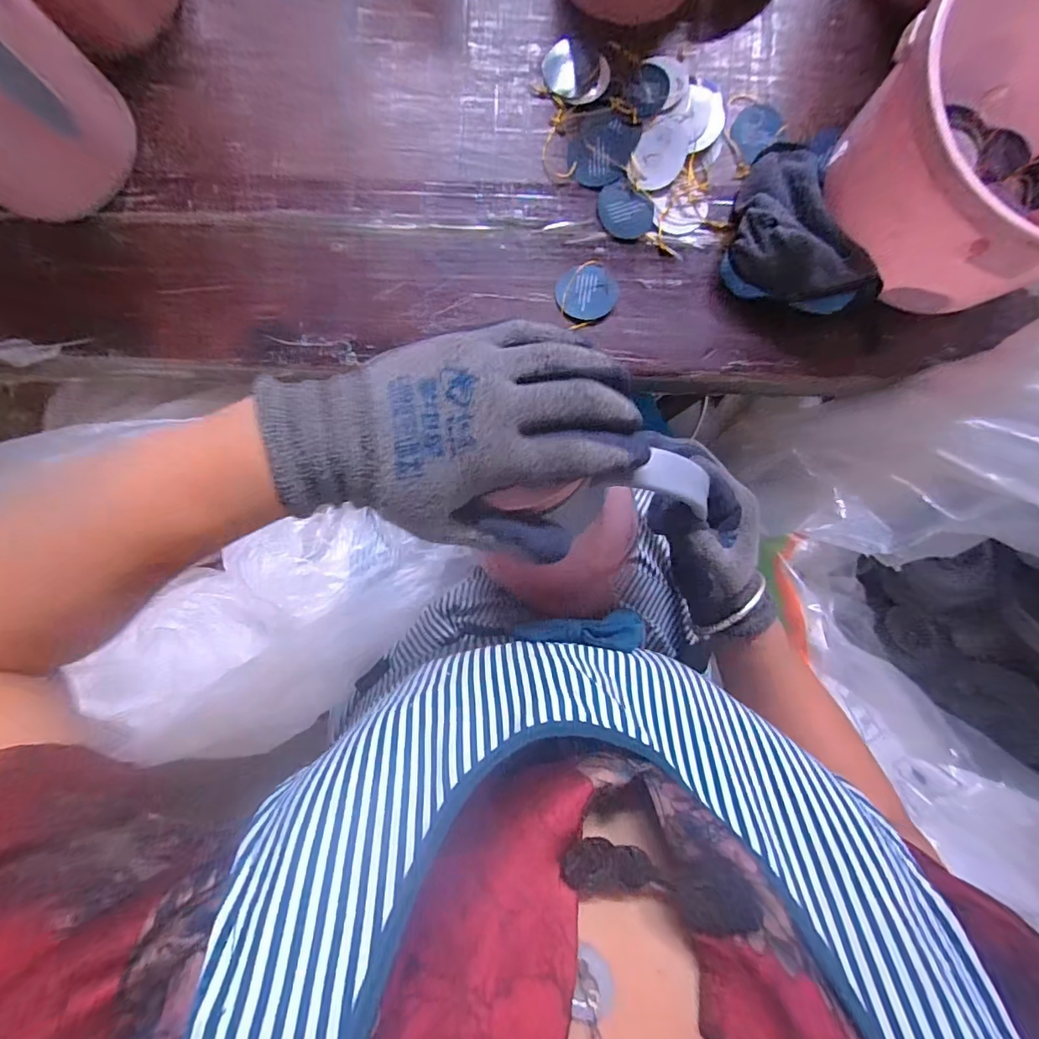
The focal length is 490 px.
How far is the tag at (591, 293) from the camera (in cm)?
43.2
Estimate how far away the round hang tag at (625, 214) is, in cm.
43.3
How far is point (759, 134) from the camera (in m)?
0.432
